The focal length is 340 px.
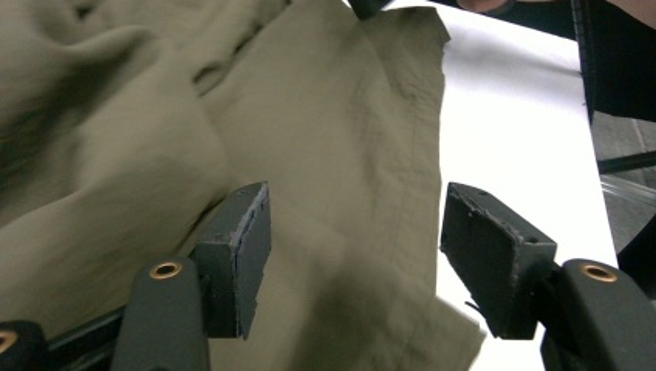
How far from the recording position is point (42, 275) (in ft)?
0.41

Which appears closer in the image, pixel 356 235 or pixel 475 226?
pixel 475 226

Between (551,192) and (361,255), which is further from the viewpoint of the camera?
(551,192)

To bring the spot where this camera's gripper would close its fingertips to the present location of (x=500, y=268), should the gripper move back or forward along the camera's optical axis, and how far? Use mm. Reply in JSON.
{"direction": "back", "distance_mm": 38}

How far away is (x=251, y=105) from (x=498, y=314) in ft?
0.65

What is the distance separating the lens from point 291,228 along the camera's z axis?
0.18 meters

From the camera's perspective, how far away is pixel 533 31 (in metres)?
0.36

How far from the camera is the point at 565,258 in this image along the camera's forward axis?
186 millimetres

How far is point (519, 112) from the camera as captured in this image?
266 millimetres

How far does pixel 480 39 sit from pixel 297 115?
0.22 meters

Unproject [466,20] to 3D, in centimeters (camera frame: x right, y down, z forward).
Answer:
(14.8, -17.4, 35.3)

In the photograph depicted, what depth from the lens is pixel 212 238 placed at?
0.07 metres

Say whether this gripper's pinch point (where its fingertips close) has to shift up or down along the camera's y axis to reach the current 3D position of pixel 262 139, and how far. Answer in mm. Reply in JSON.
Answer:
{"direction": "up", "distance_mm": 35}

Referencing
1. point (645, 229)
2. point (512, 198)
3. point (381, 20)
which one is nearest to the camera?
point (512, 198)

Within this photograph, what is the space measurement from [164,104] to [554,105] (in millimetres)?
295

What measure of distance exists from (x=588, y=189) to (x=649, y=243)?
0.20 meters

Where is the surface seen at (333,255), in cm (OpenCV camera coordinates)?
(0.4, 3.6, 17.0)

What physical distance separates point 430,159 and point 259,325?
5.74 inches

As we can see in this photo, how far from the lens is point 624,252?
1.197ft

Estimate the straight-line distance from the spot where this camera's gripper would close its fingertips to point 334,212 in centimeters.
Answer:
7.5

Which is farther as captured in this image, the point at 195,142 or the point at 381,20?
the point at 381,20

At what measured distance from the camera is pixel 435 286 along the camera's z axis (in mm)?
167

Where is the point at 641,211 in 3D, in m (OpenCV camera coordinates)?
(0.997, 0.083, 1.054)

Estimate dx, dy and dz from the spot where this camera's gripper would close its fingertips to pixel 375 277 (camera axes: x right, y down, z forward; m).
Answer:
(0.013, 0.039, 0.053)

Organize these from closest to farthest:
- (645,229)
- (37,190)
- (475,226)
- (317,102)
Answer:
(475,226) → (37,190) → (317,102) → (645,229)

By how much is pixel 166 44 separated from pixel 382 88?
0.504 feet

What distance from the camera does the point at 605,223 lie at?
0.677 ft
